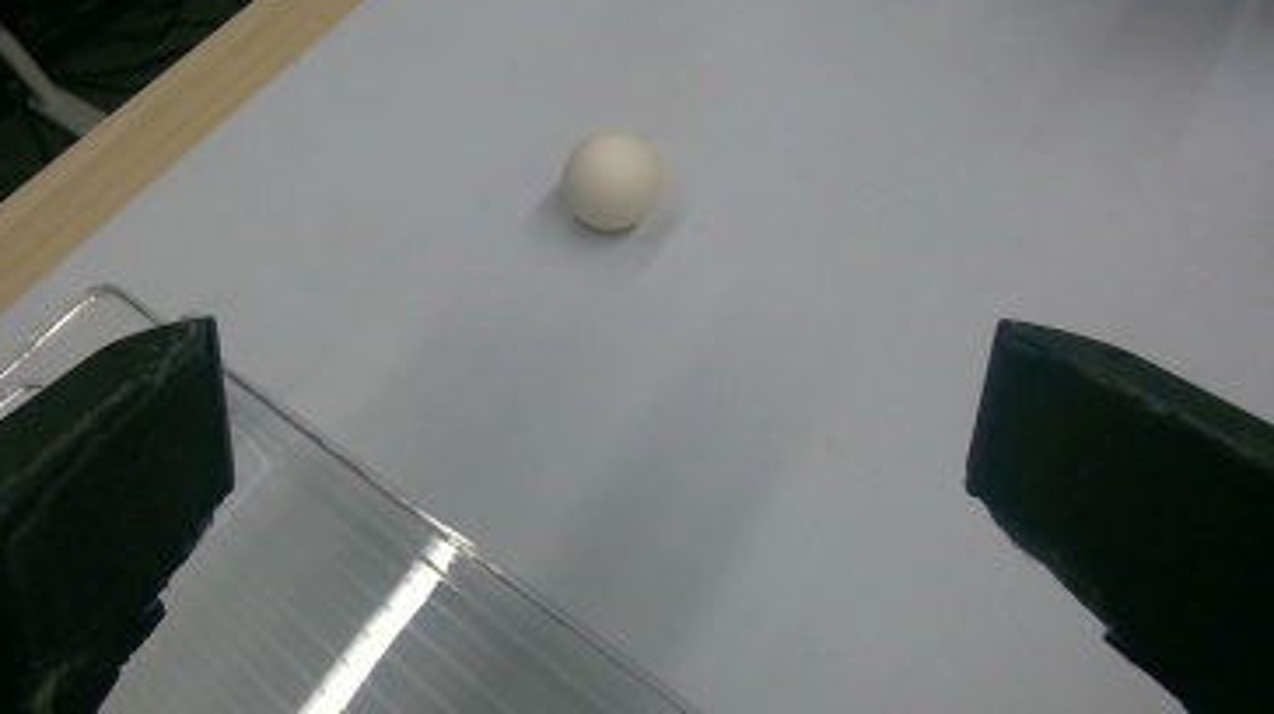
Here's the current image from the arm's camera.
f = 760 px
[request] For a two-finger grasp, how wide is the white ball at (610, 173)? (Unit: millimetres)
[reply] 39 millimetres.
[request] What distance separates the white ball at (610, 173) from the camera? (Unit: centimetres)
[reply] 29.7 centimetres.
